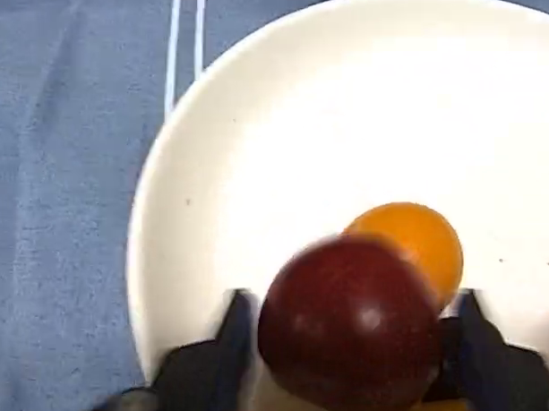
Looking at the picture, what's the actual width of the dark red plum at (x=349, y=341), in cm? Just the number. 4.0
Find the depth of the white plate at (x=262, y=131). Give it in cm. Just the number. 19.5
